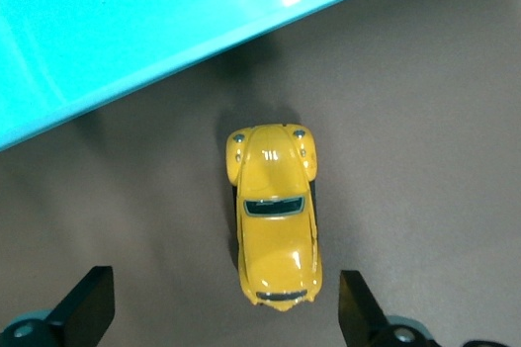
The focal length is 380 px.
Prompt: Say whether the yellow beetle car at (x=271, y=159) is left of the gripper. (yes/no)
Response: No.

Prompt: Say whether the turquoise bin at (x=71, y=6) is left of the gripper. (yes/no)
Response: Yes.

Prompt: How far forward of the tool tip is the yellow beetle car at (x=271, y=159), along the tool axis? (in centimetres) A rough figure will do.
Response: 4 cm.

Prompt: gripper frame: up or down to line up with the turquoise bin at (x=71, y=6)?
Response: Up.

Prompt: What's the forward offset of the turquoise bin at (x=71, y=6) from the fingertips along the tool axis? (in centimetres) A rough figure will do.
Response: 5 cm.

